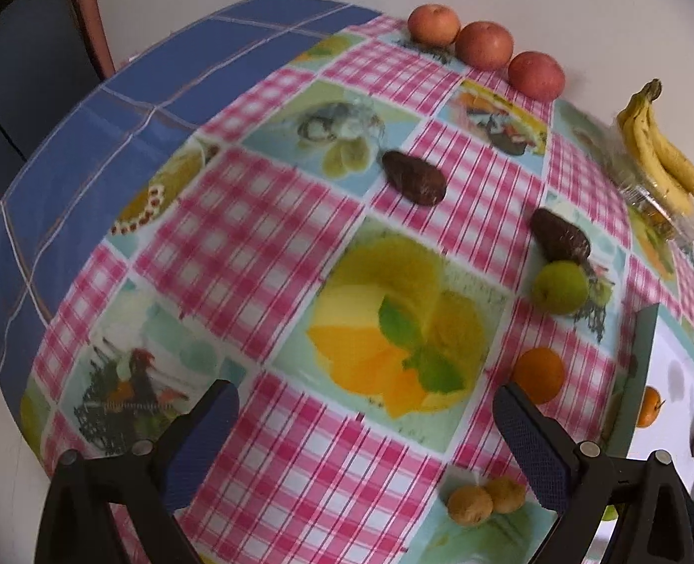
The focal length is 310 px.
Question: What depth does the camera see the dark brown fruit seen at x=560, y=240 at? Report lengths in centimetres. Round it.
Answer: 19 centimetres

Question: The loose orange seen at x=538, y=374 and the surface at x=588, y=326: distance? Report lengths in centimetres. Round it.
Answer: 9 centimetres

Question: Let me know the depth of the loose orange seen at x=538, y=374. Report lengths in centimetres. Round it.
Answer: 15 centimetres

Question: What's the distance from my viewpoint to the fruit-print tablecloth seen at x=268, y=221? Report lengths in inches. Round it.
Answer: 8 inches

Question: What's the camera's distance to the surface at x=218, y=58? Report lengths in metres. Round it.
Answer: 0.28 metres

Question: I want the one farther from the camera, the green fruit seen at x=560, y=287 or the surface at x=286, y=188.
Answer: The surface at x=286, y=188

